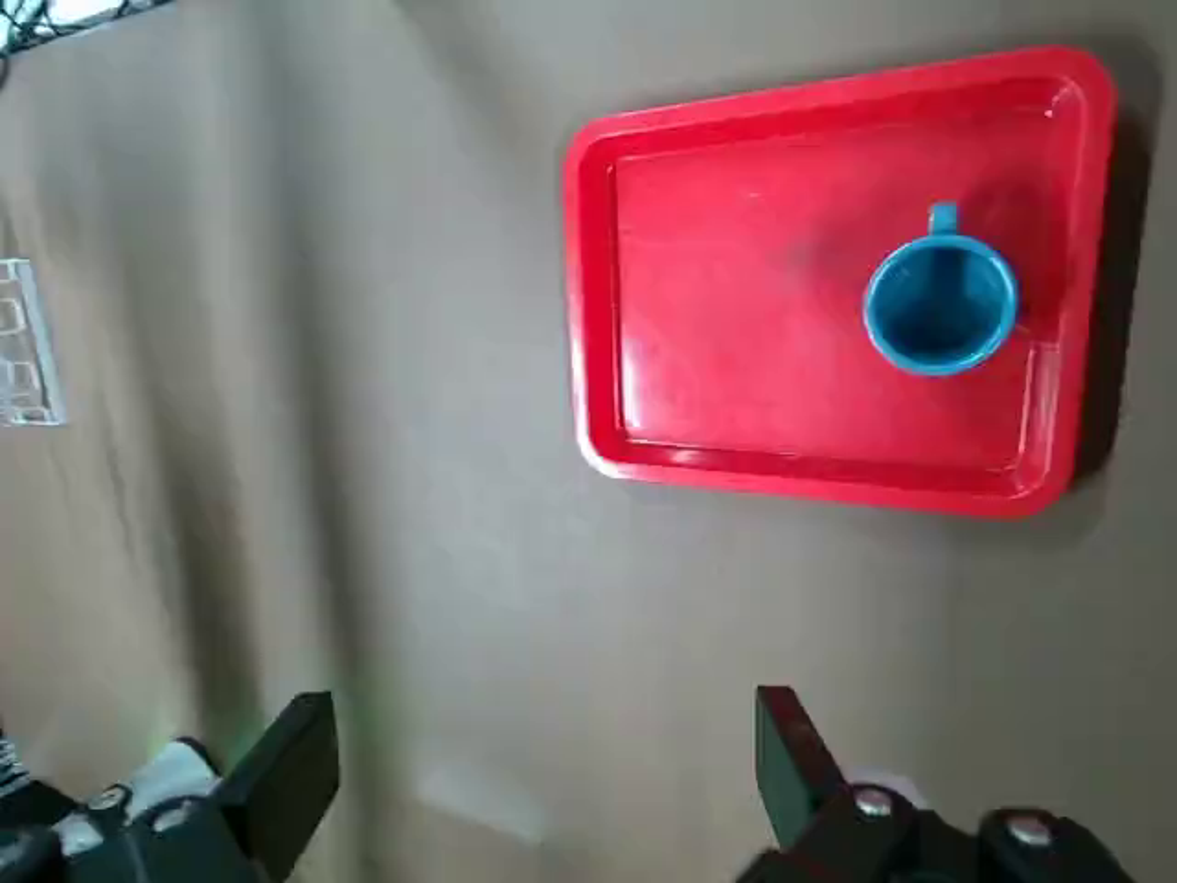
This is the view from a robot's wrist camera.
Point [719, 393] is 0.0 cm above the table.
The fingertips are 39.2 cm off the table.
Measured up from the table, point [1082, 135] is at 3.1 cm.
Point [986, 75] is 3.2 cm above the table.
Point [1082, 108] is 3.2 cm above the table.
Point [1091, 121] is 3.3 cm above the table.
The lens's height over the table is 50.8 cm.
